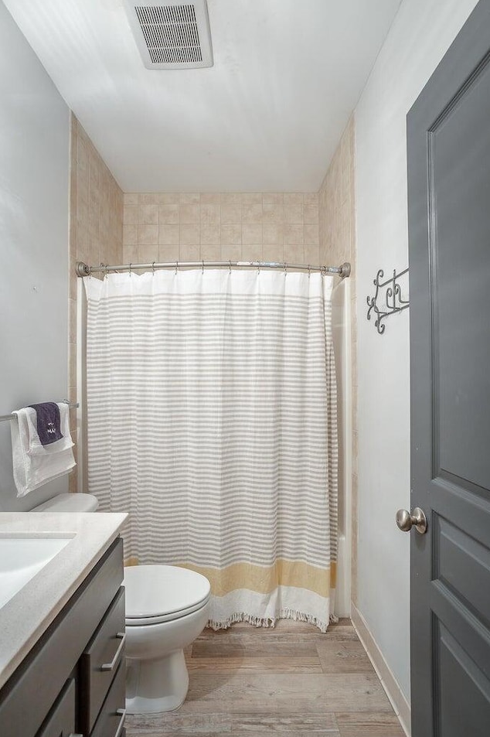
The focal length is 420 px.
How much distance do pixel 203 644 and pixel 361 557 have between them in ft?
2.73

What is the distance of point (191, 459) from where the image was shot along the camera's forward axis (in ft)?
6.82

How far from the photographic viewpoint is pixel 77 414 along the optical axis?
214cm

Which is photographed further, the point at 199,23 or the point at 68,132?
the point at 68,132

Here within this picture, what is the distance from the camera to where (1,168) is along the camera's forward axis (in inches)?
58.2

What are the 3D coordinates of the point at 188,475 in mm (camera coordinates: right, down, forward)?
(-280, 533, 2087)

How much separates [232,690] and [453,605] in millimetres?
1187

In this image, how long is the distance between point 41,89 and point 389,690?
9.17 ft

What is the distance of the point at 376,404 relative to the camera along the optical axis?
69.5 inches

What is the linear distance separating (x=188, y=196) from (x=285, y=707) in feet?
9.59

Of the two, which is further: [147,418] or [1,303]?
[147,418]

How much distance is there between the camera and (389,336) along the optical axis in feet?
5.36

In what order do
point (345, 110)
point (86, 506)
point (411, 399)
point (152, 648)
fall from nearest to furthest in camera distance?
point (411, 399) → point (152, 648) → point (86, 506) → point (345, 110)

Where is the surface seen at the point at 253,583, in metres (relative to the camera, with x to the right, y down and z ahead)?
(0.04, 1.06, 2.07)

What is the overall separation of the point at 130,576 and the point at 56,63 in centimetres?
218

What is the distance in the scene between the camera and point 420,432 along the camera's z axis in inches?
41.0

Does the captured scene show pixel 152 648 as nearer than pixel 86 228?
Yes

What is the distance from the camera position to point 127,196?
3005 millimetres

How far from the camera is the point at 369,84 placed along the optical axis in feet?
6.10

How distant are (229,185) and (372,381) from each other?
1806 millimetres

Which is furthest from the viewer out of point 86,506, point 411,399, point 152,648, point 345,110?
point 345,110

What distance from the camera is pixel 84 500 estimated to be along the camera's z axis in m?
1.81

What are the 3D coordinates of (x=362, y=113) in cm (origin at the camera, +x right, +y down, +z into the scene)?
(55, -120, 196)
